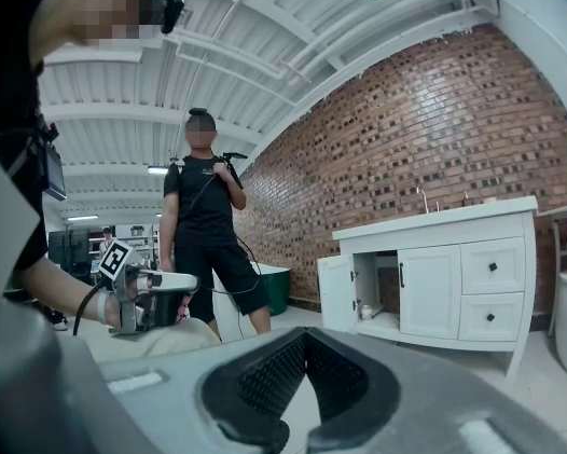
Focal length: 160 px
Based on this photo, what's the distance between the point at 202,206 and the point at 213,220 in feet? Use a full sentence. The straight-line distance between the point at 202,206 and the point at 213,220 is 0.3 feet.
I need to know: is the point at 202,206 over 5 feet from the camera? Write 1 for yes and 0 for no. 0
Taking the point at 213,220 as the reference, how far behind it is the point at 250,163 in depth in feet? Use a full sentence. Along the viewing axis, the point at 250,163 lies beyond the point at 213,220 by 7.1 feet.
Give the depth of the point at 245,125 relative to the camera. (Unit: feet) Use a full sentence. The depth of the point at 245,125 is 8.7 feet.
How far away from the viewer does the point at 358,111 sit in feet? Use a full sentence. In this image, the depth of the point at 358,111 is roughly 4.4 feet.
